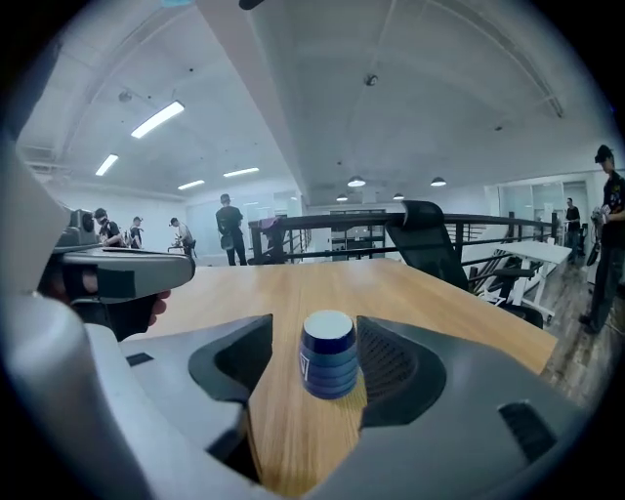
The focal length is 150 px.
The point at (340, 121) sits 2.68m from the camera.
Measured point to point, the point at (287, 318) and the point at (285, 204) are 5.25m apart.
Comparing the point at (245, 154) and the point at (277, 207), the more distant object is the point at (277, 207).
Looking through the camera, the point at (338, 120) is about 2.64m away.
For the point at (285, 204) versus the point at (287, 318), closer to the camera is the point at (287, 318).
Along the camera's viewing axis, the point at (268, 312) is 0.35m out.
